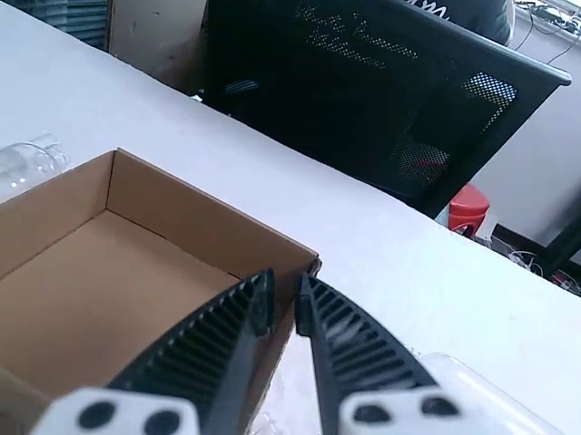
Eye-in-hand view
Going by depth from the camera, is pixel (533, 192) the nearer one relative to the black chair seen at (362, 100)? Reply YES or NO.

NO

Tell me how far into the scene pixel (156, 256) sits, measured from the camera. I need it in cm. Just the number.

28.1

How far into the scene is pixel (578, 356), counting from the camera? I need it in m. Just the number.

0.358

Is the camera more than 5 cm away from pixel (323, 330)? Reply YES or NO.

YES

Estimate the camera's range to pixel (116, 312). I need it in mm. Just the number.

241

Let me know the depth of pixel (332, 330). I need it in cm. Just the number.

10.3

